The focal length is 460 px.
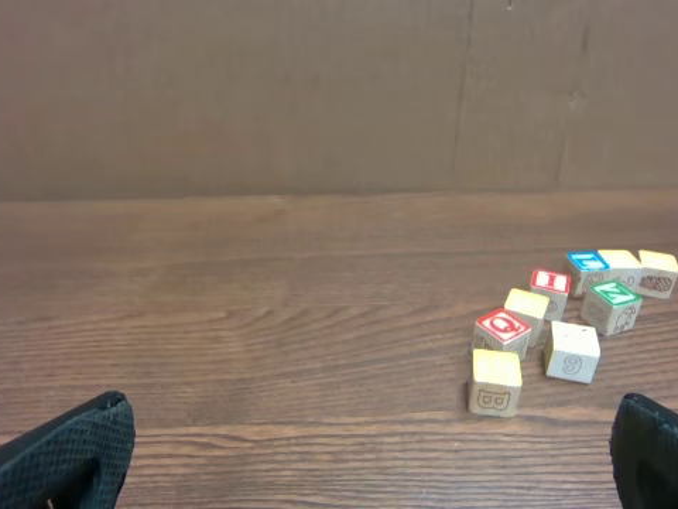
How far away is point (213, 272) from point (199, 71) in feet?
0.84

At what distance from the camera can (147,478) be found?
0.27 m

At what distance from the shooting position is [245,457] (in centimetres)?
27.8

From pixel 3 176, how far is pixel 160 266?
1.086 feet

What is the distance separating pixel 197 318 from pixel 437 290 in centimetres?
21.3

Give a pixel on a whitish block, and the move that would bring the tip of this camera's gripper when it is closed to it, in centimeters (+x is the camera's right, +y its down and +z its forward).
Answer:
(572, 351), offset (15.5, 3.2, 20.9)

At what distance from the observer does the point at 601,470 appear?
258mm

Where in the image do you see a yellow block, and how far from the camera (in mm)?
(497,376), 284 mm

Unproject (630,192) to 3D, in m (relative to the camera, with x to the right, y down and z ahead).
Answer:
(0.399, -0.084, 0.602)

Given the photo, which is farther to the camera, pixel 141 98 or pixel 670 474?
pixel 141 98

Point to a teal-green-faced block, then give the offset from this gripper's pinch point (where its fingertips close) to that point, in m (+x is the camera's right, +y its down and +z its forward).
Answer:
(613, 306), offset (0.209, 0.006, 0.248)

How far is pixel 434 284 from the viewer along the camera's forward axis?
429 mm

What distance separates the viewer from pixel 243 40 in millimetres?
536

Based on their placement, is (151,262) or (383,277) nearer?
(383,277)

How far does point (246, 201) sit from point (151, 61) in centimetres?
19.5

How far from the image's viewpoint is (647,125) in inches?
22.77

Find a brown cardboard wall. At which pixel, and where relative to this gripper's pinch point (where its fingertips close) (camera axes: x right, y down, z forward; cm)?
(365, 85), offset (2.8, -23.9, 46.3)

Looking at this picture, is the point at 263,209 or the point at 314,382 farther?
the point at 263,209

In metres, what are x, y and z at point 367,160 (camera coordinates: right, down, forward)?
(0.039, -0.124, 0.605)

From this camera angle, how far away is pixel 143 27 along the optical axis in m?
0.53

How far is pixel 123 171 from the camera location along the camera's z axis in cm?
62.2
